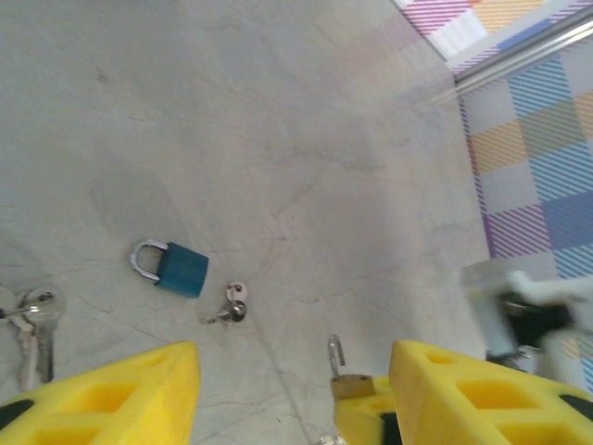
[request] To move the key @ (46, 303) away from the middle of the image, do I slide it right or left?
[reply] Left
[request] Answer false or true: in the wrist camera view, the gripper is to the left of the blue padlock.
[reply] False
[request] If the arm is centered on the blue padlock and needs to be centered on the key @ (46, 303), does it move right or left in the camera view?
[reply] Left
